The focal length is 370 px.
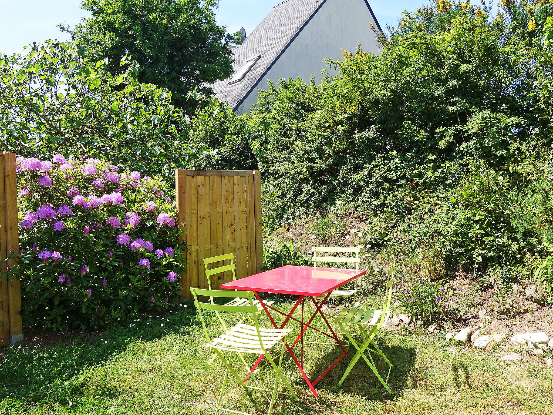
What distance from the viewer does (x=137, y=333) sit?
4305 millimetres

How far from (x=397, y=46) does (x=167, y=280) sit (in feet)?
19.9

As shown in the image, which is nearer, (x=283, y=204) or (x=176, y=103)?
(x=283, y=204)

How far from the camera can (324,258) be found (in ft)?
15.1

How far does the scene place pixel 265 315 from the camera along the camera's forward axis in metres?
5.04

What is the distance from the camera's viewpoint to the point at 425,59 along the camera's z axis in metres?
6.88

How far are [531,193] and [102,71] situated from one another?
7.04 metres

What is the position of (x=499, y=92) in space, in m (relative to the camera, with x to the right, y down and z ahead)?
(3.87, -1.99, 6.42)

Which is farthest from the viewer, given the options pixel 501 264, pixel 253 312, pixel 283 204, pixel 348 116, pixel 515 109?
pixel 283 204

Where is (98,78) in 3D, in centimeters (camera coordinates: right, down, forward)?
(-287, -208, 597)

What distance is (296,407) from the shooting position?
2.97 meters

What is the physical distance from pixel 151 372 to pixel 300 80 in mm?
9061

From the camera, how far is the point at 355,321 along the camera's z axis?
3.37 metres

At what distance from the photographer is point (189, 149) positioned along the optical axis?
7031mm

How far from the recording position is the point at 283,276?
13.0 feet

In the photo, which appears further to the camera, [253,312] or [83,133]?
[83,133]

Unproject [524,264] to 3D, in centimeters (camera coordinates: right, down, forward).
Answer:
(319, 73, 475)

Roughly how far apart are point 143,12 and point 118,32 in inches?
45.0

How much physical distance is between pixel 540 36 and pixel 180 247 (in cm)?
659

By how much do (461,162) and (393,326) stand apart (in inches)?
124

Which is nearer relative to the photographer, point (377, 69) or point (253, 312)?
point (253, 312)

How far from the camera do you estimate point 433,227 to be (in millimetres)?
5801

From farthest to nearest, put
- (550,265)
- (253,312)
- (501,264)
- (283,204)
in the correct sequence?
(283,204)
(501,264)
(550,265)
(253,312)
